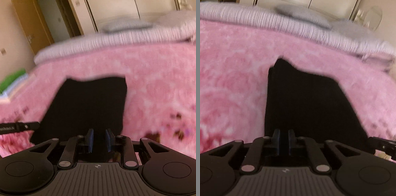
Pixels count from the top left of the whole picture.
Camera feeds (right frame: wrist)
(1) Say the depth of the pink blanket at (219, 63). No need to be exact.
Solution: The depth is 13 in.
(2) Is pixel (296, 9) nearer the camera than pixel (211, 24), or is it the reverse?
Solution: Should be pixel (211, 24).
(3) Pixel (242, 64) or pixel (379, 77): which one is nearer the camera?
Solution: It looks like pixel (242, 64) is nearer.
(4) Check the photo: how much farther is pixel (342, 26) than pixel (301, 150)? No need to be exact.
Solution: By about 44 in.
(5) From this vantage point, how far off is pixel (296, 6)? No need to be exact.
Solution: 33 in from the camera.
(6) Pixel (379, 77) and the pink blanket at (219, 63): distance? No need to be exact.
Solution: My estimate is 41 in.
